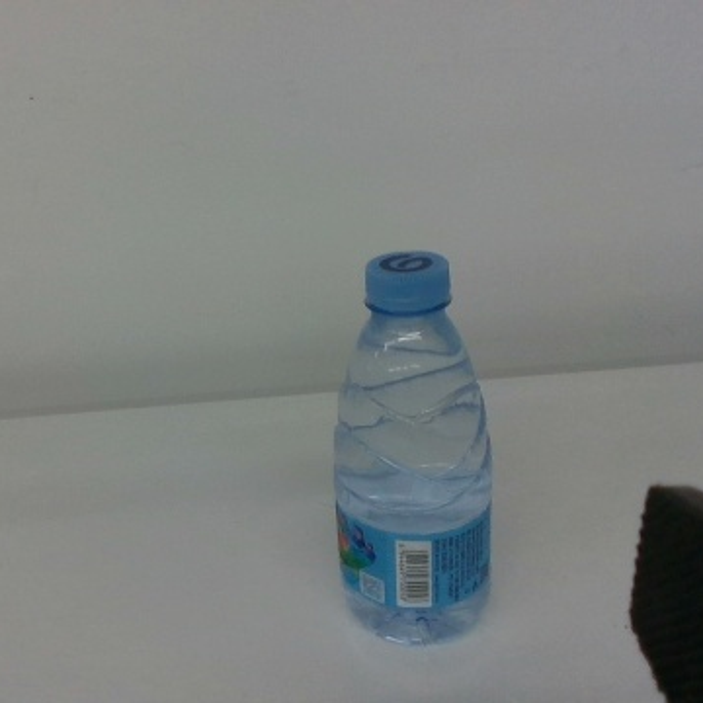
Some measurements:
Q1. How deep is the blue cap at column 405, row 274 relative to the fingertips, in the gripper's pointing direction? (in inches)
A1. About 8.0in.

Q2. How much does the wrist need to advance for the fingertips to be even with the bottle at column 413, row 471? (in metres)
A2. About 0.197m.

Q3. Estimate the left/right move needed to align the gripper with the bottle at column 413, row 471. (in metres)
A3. 0.052m right.

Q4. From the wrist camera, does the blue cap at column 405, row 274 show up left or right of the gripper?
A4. Right.

